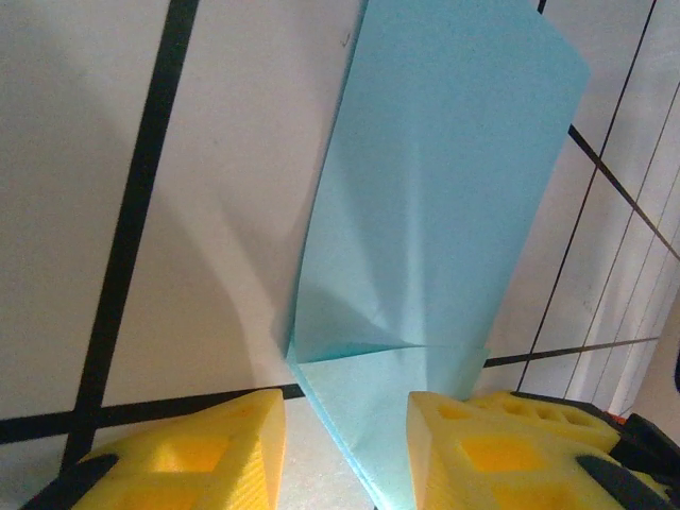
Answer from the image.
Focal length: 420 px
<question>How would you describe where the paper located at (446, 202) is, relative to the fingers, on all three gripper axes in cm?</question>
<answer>2.9 cm to the right / 3.3 cm up / 4.6 cm forward.</answer>
